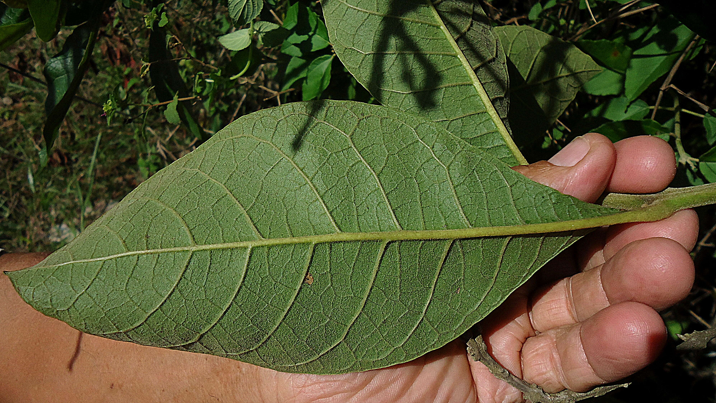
Comparing how far the large green leaf at (309, 243) and the small green leaf at (67, 76) are from the camera, the nearer is the large green leaf.
The depth of the thin brown stick at (671, 76) is 8.8 inches.
As the crow flies, the large green leaf at (309, 243) to the thin brown stick at (671, 76) is 6.5 inches.
The estimated width of the dark shaded leaf at (542, 79) is 1.7 inches.
